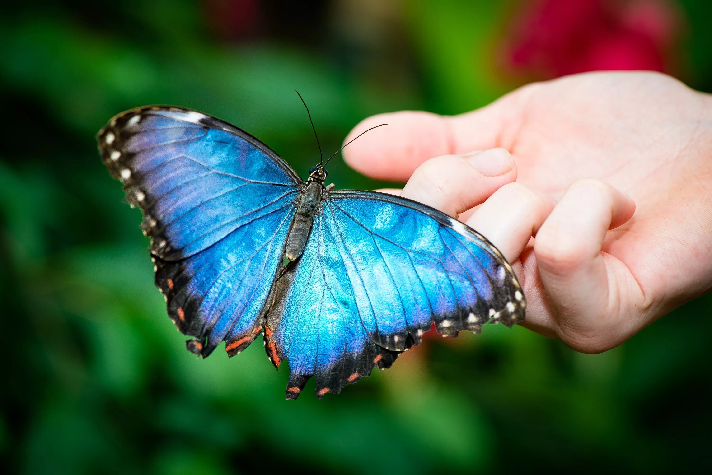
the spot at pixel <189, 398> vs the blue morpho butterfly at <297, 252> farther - The spot at pixel <189, 398>
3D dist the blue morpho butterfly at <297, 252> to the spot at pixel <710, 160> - 11.0 cm
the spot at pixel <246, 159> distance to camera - 18.1 cm
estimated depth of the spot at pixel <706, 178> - 18.1 cm
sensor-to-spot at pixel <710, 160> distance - 18.6 cm
